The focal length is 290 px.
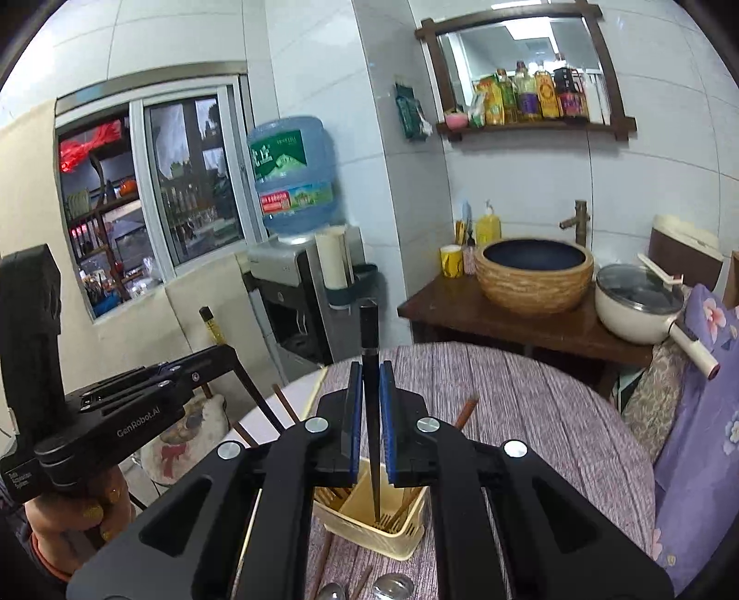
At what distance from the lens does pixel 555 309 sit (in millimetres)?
640

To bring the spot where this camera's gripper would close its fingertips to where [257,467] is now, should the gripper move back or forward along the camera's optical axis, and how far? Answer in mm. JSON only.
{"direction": "back", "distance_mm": 66}

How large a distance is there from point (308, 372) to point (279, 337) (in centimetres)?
19.7

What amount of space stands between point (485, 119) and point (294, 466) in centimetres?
107.3

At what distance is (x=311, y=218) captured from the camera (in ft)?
2.853

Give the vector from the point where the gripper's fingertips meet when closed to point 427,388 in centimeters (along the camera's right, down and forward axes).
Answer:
(11.4, 14.8, 42.0)

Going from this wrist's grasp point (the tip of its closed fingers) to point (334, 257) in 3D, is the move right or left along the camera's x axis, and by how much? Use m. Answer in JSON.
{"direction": "left", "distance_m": 0.104}

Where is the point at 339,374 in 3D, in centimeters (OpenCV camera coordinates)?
(-7.2, 17.7, 63.8)

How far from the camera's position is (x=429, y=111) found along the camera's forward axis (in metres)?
0.922

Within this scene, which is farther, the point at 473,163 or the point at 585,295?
the point at 473,163

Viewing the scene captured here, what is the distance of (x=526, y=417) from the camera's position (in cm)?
42.2

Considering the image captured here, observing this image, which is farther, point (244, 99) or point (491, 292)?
point (244, 99)

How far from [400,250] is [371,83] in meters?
0.551

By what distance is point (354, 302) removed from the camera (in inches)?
34.50

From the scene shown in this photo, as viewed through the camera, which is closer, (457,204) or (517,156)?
(517,156)

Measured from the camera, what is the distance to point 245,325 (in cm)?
103.6

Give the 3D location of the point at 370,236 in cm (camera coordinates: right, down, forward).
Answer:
(-0.1, -20.9, 95.5)

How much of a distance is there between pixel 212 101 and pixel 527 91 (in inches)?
45.64

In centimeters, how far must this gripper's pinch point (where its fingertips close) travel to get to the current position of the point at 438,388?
46.1

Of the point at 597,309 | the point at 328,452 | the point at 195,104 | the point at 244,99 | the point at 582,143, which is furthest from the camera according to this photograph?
the point at 244,99

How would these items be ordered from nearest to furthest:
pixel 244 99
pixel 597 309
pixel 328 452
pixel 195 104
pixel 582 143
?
pixel 328 452 → pixel 597 309 → pixel 582 143 → pixel 195 104 → pixel 244 99

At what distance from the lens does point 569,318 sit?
64.9cm

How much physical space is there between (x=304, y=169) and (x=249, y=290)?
0.518 meters

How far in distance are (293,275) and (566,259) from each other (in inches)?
34.34

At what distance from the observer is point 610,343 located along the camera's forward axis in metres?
0.513

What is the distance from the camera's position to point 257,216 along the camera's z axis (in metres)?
1.045

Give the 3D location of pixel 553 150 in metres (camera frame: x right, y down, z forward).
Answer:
(0.647, -0.521, 0.753)
